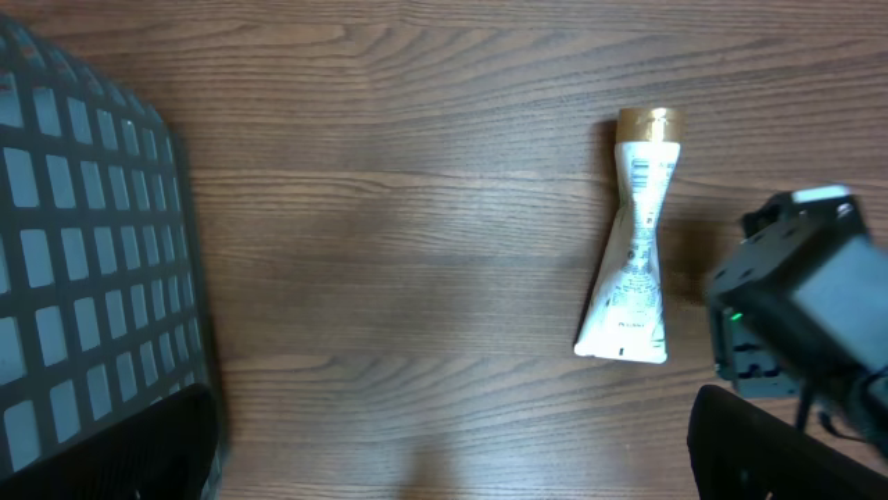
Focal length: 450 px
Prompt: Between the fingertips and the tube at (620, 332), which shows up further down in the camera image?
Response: the fingertips

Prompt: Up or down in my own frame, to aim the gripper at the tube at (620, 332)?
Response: down

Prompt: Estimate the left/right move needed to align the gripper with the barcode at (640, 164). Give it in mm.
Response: 146 mm to the right

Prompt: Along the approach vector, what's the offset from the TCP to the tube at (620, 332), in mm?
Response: 238 mm

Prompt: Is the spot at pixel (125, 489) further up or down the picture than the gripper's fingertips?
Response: down

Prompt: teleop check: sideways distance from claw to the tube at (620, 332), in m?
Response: 0.147 m to the right

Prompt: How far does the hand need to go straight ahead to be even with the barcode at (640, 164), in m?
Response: 0.261 m

